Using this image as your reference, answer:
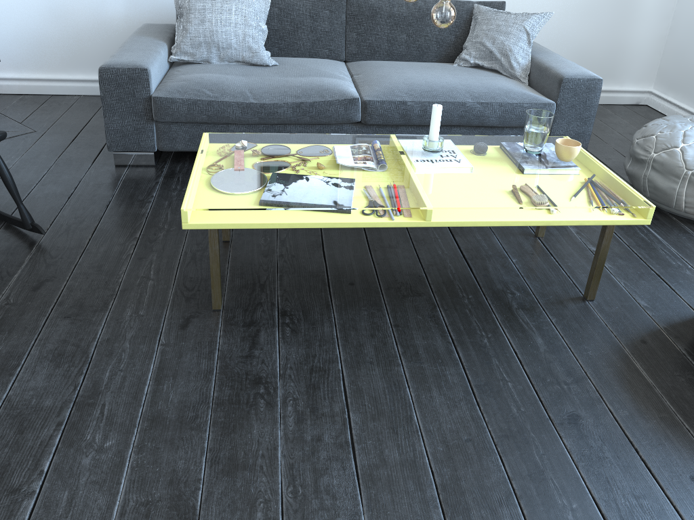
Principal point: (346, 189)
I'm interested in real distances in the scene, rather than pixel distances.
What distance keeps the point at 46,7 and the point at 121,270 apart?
226 cm

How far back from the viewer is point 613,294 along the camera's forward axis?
2075mm

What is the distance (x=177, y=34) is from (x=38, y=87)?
122 centimetres

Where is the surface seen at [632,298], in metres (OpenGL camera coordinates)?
(0.99, -0.38, -2.06)

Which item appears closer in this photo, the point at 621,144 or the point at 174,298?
the point at 174,298

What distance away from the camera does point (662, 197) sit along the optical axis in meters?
2.63

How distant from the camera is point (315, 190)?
11570 millimetres

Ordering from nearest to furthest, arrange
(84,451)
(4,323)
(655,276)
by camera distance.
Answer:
(84,451) < (4,323) < (655,276)

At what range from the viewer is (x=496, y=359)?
1741 mm

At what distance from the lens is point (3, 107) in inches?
137

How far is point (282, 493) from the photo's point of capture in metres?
1.31

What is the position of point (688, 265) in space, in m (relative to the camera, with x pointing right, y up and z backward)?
(1.31, -0.29, -2.28)

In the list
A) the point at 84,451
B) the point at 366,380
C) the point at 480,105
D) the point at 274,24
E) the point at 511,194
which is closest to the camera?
the point at 84,451

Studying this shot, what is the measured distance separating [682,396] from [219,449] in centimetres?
125

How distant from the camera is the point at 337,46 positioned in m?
3.40

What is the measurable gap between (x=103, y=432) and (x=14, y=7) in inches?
118

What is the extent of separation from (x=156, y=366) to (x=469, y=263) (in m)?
1.15

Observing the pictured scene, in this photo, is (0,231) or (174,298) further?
(0,231)

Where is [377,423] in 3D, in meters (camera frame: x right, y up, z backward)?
(0.08, -0.59, -1.50)

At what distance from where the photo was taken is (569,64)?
10.1 ft

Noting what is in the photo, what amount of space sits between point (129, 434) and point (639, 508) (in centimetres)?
118

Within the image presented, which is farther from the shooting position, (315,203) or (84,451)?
(315,203)

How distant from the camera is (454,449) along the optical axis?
144cm
